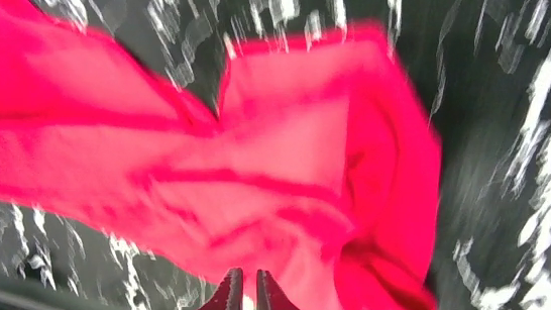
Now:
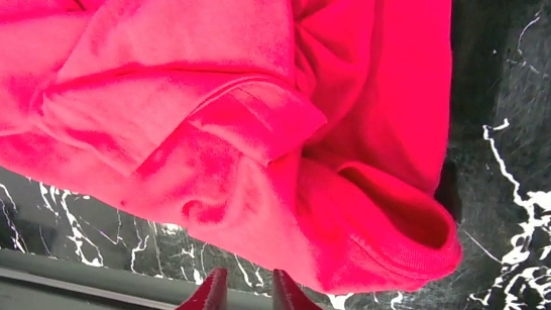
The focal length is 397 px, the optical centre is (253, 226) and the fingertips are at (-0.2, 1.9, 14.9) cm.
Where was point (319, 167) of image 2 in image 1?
[349, 258]
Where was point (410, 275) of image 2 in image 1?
out of view
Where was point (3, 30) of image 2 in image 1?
[131, 133]
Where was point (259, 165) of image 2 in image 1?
[313, 251]
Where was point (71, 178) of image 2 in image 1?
[150, 239]
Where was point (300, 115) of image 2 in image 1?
[345, 224]
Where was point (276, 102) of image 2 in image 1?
[328, 213]
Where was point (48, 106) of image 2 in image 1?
[155, 186]
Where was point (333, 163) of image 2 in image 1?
[358, 257]
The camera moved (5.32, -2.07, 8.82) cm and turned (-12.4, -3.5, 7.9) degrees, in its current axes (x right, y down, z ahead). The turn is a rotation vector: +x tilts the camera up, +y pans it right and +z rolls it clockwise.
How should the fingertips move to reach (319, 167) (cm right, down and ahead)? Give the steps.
Same point in image 1: (349, 258)
Lens distortion: small
With the camera's turn undone = (349, 258) rotated by (12.4, 3.5, -7.9) degrees = (374, 156)
Shift in x = 374 - 319 = 55 px
Pixels from centre = 374 - 253 = 121 px
Depth = (focal length × move right - pixels from centre × move ahead) / shift = (397 × 5.32 - 121 × 8.82) / 55 = (2112.04 - 1067.22) / 55 = 1044.82 / 55 = 19.0 cm
Right of the camera = (x - centre x) × depth / focal length = (319 - 253) × 19.0 / 397 = 3.2 cm
Down from the camera = (y - centre y) × depth / focal length = (167 - 226) × 19.0 / 397 = -2.8 cm
From the fingertips = (right, down, depth) - fingertips = (3.2, -2.8, 19.0) - (-0.2, 1.9, 14.9) = (3.4, -4.7, 4.1) cm
Would the fingertips close on that exact spot? no
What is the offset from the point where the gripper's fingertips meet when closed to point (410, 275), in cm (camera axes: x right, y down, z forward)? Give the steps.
Same point in image 1: out of view, so can't triangulate
Depth by eye ≈ 19.0 cm
Right of the camera = (x - centre x) × depth / focal length = (410 - 253) × 19.0 / 397 = 7.5 cm
Down from the camera = (y - centre y) × depth / focal length = (275 - 226) × 19.0 / 397 = 2.3 cm
From the fingertips = (right, down, depth) - fingertips = (7.5, 2.3, 19.0) - (-0.2, 1.9, 14.9) = (7.7, 0.4, 4.1) cm
Would the fingertips close on that exact spot? no
